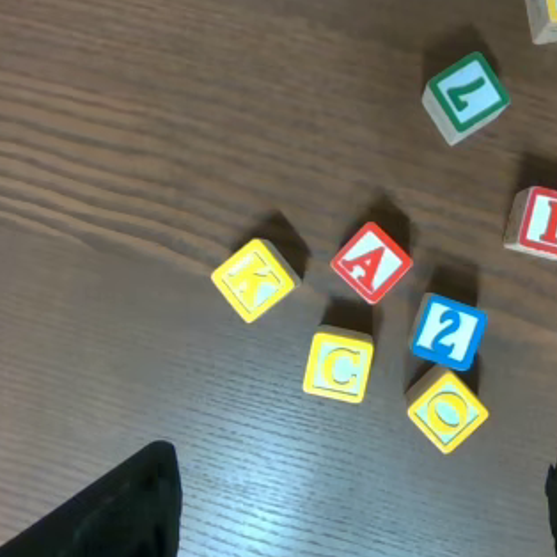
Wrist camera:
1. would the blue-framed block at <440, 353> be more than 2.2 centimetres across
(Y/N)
Y.
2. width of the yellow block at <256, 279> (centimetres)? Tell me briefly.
The yellow block at <256, 279> is approximately 3 centimetres in width.
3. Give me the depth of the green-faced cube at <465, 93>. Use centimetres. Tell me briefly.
The green-faced cube at <465, 93> sits 27 centimetres from the camera.
